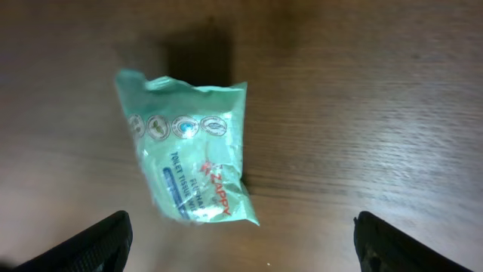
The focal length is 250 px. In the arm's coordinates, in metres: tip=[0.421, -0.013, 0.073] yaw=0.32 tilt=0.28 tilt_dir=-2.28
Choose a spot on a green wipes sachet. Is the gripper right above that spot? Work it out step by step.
Green wipes sachet: pixel (185, 117)
Spot straight below the gripper: (269, 124)
Gap right in the image ≈ -0.035 m
Gap up in the image ≈ 0.025 m
Image right, in the arm's axes = (cos(yaw), sin(yaw)) = (cos(0.32), sin(0.32)) = (0.949, 0.315)
Image up, in the arm's axes = (-sin(yaw), cos(yaw)) = (-0.315, 0.949)
Move = gap right * image right + gap up * image up = -0.035 * (0.949, 0.315) + 0.025 * (-0.315, 0.949) = (-0.041, 0.013) m
Target = tip + move = (0.421, -0.013) + (-0.041, 0.013) = (0.380, 0.000) m
Distance to move = sqrt((-0.041)^2 + 0.013^2) = 0.043 m
Lined up (within 0.02 m)? 0.043 >= 0.02, so no
